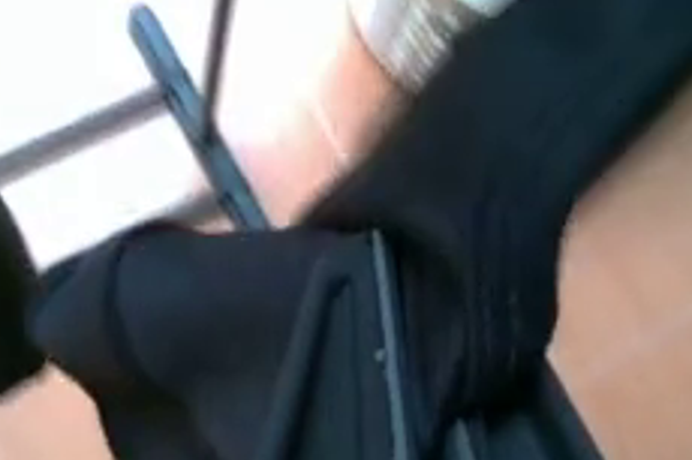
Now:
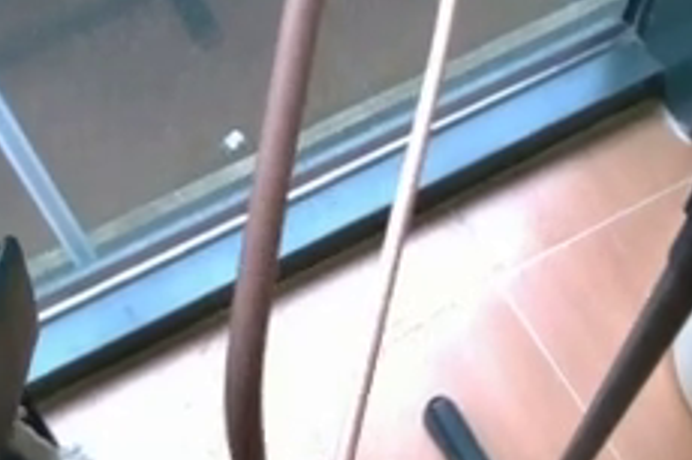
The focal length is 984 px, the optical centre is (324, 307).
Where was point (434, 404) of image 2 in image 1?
[136, 11]
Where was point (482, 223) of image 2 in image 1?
out of view
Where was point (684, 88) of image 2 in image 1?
out of view
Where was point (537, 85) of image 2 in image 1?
out of view
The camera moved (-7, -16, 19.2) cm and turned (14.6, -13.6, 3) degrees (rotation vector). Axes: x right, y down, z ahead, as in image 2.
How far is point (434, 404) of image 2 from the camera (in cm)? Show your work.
Match in image 1: (136, 11)
Lens distortion: small
Without the rotation = (136, 11) rotated by (-14.6, 13.6, -3) degrees = (368, 277)
Shift in y = 277 − 404 = -127 px
Pixels from centre = 277 − 307 = -30 px
Depth = (focal length × move down − pixels from centre × move ahead) ÷ shift = (984 × (-16) − (-30) × 19.2) ÷ (-127) = (-15744 − (-576)) ÷ (-127) = -15168 ÷ (-127) = 119.4 cm
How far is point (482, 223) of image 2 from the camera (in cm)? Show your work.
Match in image 1: out of view, so can't triangulate
Estimated depth ≈ 131.2 cm
